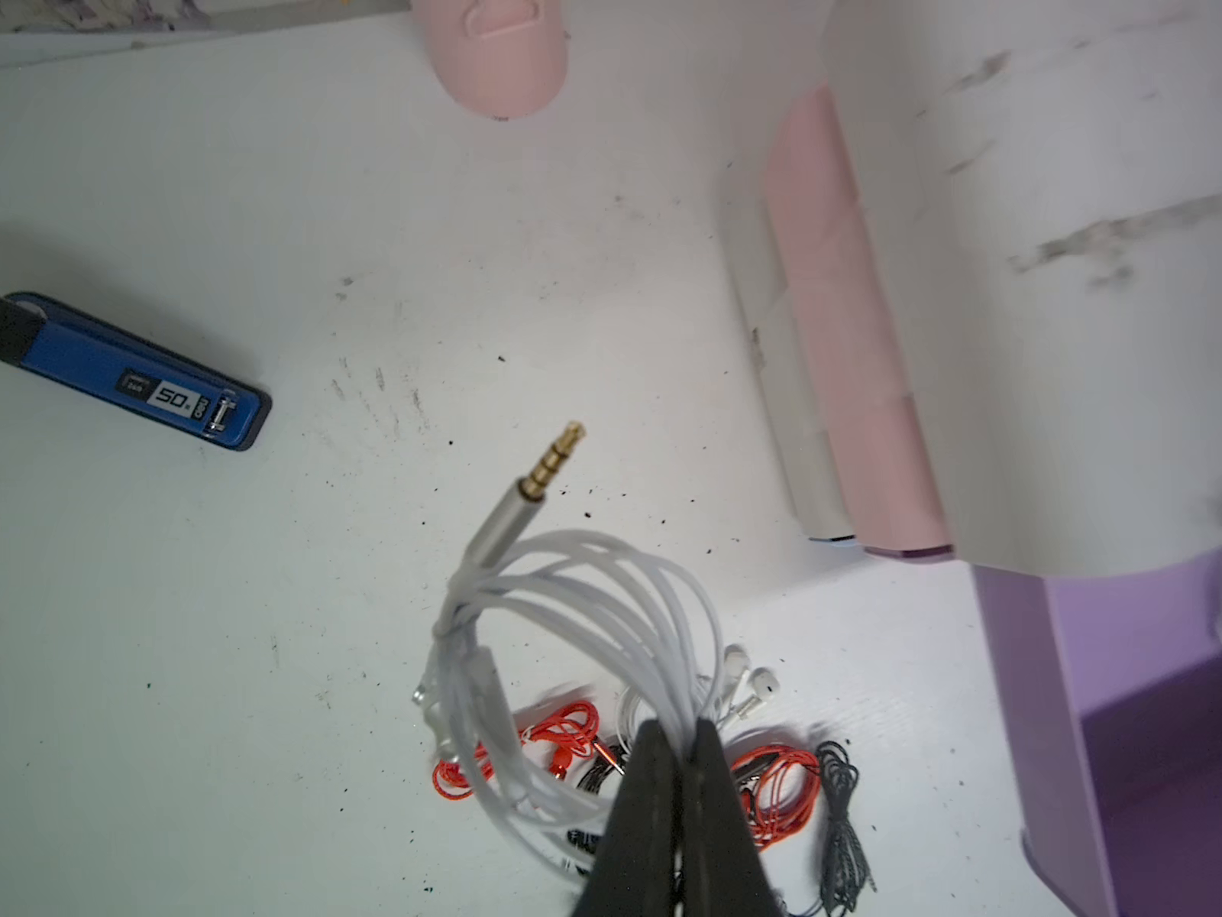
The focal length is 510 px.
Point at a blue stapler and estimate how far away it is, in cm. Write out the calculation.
Position in the image: (134, 380)
Edge pixels: (95, 397), (121, 330)
Span in the image = sqrt((121 - 95)**2 + (397 - 330)**2) = 72 px
Actual span ~ 3.9 cm
Distance = focal length * actual span / span in the image = 510 * 3.9 / 72 = 27.6 cm
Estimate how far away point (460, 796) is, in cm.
29.9
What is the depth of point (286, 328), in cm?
32.3
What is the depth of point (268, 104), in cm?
33.8
